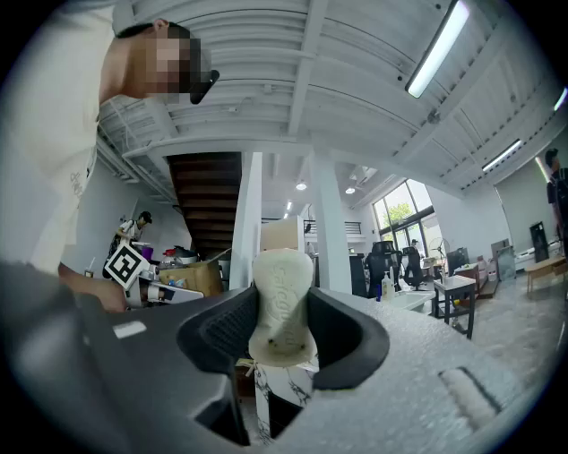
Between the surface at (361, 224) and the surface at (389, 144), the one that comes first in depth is the surface at (389, 144).
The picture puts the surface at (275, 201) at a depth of 22.2 ft.
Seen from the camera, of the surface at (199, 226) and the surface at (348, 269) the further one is the surface at (199, 226).
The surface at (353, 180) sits 18.9 ft from the camera.
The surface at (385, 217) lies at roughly 18.3 ft from the camera.
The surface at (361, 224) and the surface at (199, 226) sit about 22.1 ft from each other.
